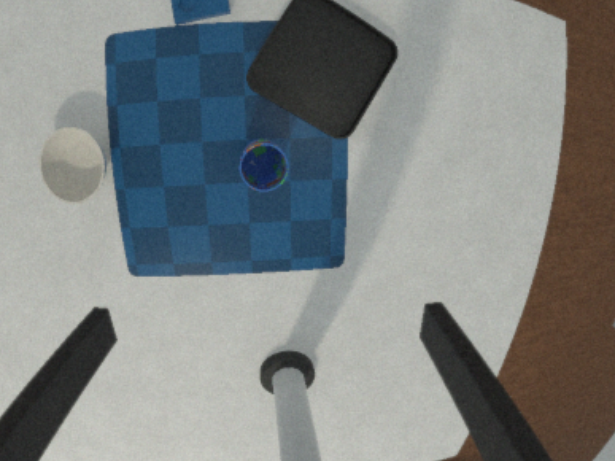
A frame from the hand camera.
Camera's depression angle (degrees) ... 68
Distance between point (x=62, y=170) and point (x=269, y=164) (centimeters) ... 27.9
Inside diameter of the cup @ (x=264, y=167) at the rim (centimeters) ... 4.9
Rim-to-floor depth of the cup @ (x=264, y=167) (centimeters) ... 6.4
